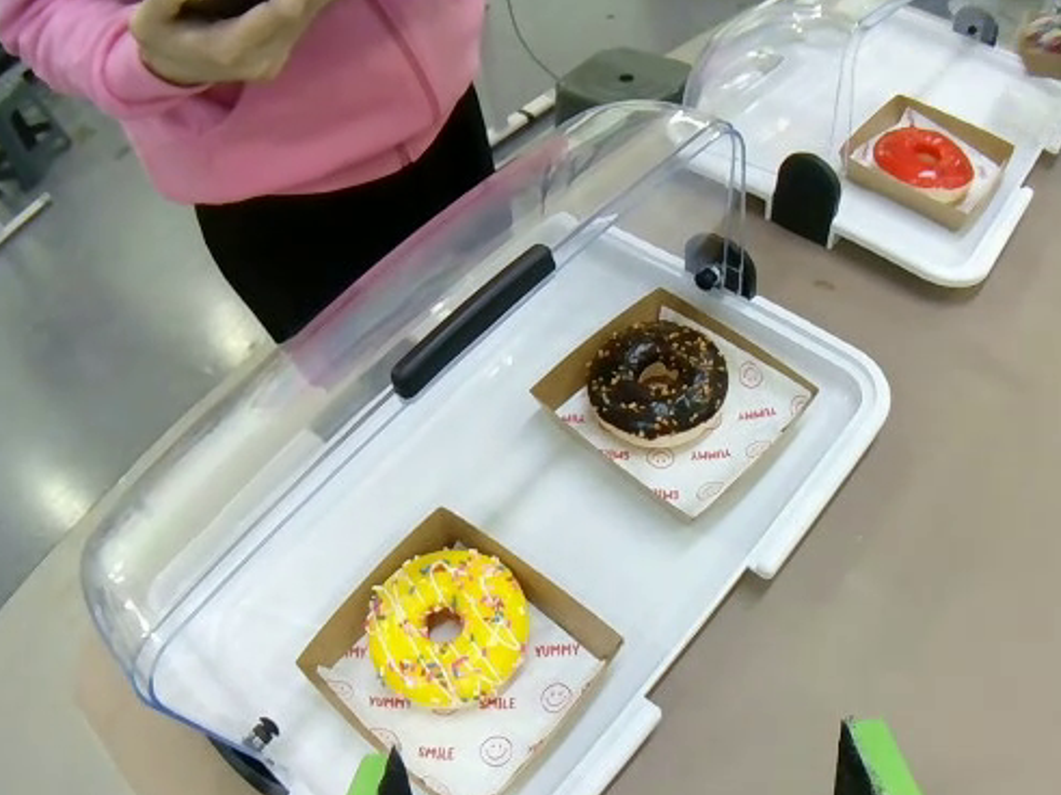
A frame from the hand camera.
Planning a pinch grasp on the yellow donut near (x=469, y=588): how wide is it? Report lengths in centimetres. 9.1 centimetres
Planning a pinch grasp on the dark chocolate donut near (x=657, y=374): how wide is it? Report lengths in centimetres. 9.4 centimetres
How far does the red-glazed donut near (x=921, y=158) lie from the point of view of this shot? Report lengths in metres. 0.600 metres
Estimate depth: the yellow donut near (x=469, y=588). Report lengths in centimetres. 43.3 centimetres
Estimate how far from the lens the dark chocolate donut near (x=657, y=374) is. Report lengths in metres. 0.505 metres
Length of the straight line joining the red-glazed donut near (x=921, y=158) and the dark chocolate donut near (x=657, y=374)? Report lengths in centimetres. 34.3 centimetres
